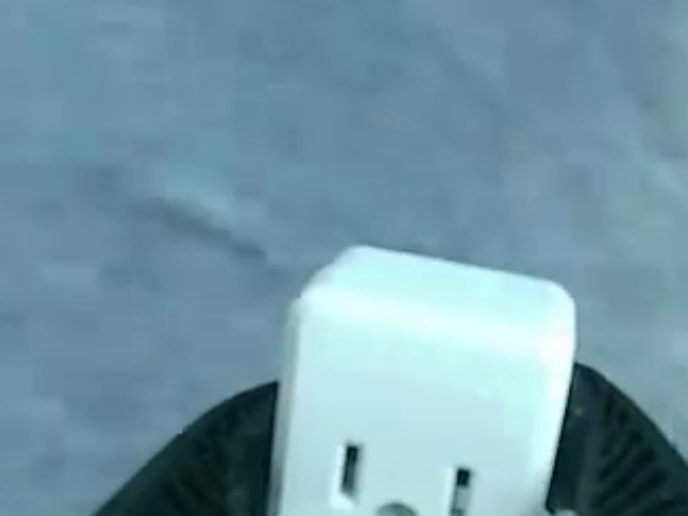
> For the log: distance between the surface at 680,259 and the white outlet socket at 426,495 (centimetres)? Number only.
7.1
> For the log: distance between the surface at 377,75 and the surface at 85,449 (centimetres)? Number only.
8.1
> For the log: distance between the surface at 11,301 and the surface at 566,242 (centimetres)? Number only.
9.3
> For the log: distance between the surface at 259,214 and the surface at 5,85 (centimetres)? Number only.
4.5
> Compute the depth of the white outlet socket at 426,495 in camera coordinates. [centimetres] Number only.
11.2
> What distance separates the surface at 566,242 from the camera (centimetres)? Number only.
15.8
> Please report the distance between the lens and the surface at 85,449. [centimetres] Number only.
17.2
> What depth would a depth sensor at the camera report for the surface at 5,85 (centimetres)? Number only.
16.1
